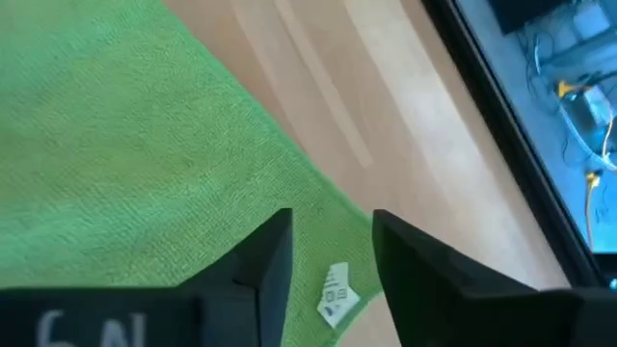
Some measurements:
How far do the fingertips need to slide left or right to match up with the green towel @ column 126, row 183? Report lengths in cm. left: 9.0cm
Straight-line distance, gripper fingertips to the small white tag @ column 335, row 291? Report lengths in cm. ~8.0cm
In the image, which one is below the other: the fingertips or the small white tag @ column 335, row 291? the small white tag @ column 335, row 291
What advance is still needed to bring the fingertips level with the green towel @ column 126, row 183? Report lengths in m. ~0.031m
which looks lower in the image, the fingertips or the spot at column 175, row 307 the spot at column 175, row 307
